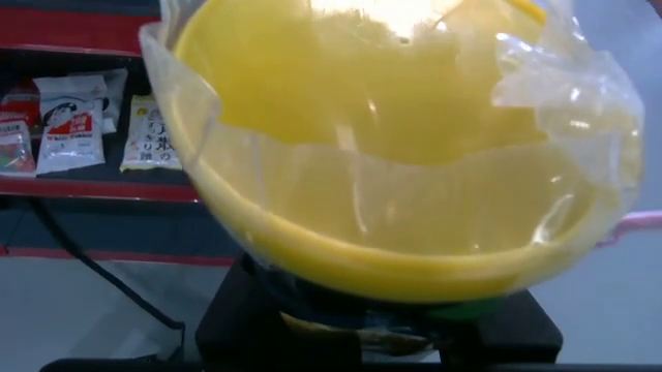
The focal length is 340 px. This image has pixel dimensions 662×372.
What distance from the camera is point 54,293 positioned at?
109.5 centimetres

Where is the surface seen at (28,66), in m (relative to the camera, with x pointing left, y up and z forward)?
(0.721, 0.290, 0.812)

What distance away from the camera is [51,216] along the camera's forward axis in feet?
3.577

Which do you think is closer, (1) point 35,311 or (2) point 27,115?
(2) point 27,115

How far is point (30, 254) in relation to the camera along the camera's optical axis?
1.114 metres

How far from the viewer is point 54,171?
2.357 feet

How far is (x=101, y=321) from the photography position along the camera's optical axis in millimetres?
1070

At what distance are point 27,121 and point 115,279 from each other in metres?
0.591

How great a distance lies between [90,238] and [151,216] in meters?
0.191

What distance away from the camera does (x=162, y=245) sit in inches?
42.13

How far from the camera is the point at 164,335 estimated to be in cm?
106.2

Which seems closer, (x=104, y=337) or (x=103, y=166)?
(x=103, y=166)

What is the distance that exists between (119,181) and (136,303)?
563mm

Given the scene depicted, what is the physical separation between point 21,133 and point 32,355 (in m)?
0.739

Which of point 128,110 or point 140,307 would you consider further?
point 140,307

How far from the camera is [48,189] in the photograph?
72.7cm

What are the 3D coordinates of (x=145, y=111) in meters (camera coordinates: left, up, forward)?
(0.414, 0.172, 0.761)

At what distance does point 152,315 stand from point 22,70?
2.491 ft

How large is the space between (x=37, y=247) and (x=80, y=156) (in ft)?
1.887

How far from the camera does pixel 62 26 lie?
1.155 ft

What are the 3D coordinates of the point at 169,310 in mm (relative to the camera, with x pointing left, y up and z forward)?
(512, -393, 1083)
